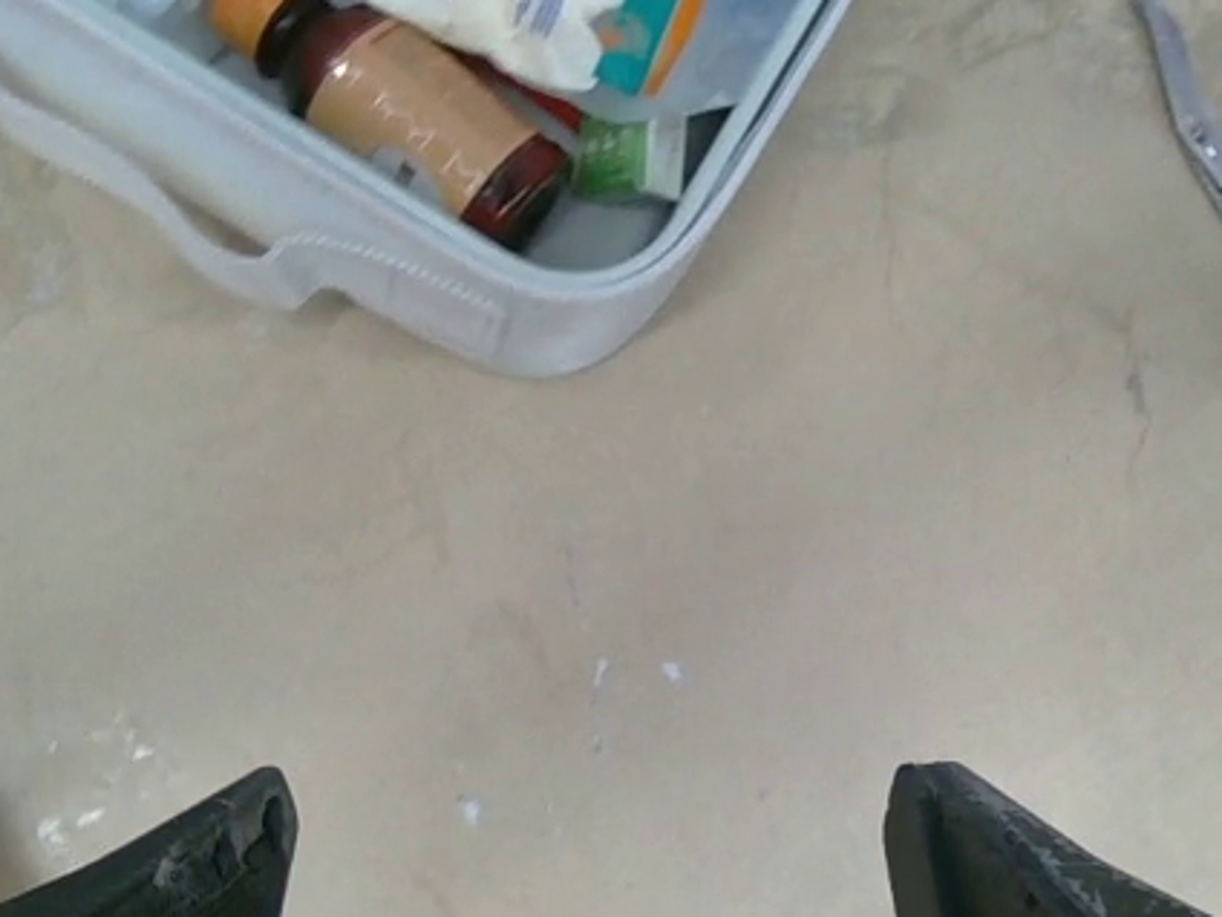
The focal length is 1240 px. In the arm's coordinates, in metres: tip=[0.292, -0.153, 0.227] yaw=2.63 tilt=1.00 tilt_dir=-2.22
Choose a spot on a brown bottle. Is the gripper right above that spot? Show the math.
Brown bottle: pixel (384, 93)
Going straight down, the gripper lands at: (492, 783)
Gap right in the picture: about -0.037 m
Gap up in the picture: about 0.174 m
Picture right, in the arm's axes = (cos(yaw), sin(yaw)) = (cos(2.63), sin(2.63)) = (-0.872, 0.490)
Picture up, in the arm's axes = (-sin(yaw), cos(yaw)) = (-0.490, -0.872)
Move = gap right * picture right + gap up * picture up = -0.037 * (-0.872, 0.490) + 0.174 * (-0.490, -0.872) = (-0.053, -0.170) m
Target = tip + move = (0.292, -0.153) + (-0.053, -0.170) = (0.239, -0.323) m
Length of the move = sqrt((-0.053)^2 + (-0.170)^2) = 0.178 m
Lined up (within 0.02 m)? 0.178 >= 0.02, so no
